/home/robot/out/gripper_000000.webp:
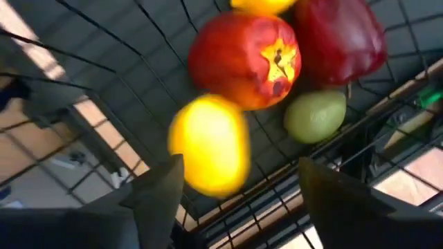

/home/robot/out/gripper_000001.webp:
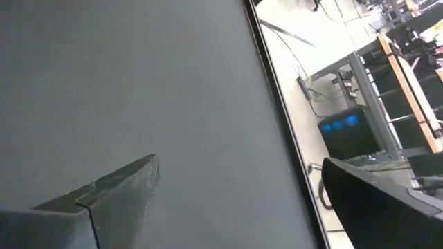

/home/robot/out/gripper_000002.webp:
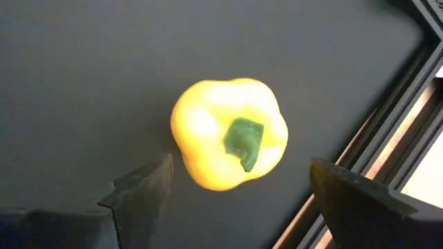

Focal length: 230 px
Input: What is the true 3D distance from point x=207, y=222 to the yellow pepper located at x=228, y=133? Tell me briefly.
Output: Just about 12.3 centimeters.
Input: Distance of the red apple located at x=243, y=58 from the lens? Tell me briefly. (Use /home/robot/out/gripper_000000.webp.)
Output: Roughly 13.6 centimeters.
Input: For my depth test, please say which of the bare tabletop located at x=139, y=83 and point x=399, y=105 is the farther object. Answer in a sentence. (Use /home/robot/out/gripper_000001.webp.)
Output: It would be point x=399, y=105.
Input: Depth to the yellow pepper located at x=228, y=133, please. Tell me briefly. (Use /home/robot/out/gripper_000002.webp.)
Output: Depth: 13.4 centimeters.
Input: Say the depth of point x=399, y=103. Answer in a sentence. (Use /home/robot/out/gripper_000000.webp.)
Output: It's roughly 23.7 centimeters from the lens.
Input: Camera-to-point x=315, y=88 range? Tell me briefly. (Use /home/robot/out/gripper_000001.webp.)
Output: 280.8 centimeters from the camera.
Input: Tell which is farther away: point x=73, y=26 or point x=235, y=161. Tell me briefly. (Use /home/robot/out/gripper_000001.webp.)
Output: Looks like point x=235, y=161.
